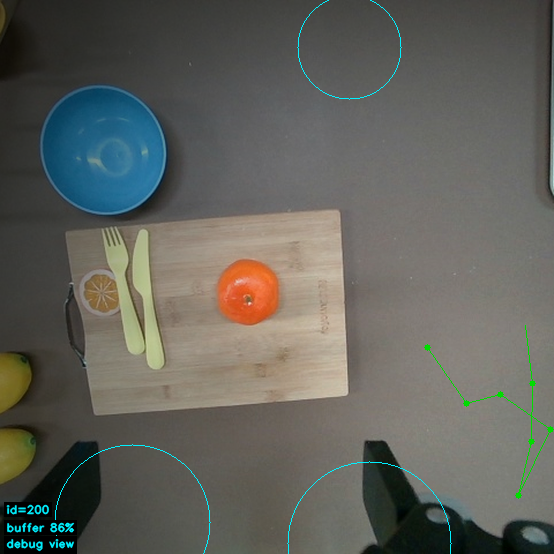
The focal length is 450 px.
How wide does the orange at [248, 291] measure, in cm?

6.8

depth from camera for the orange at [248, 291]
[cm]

48.8

